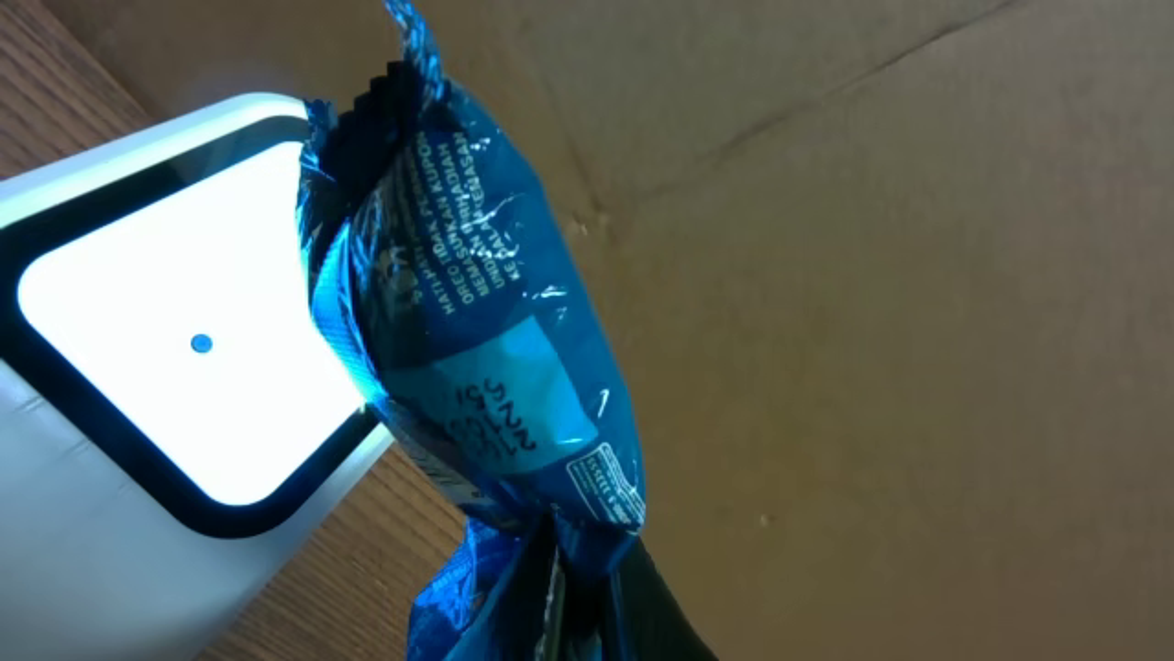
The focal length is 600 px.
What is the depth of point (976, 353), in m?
0.256
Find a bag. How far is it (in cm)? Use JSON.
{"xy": [454, 318], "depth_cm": 7.3}
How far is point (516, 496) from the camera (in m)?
0.081
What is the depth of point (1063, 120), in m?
0.201
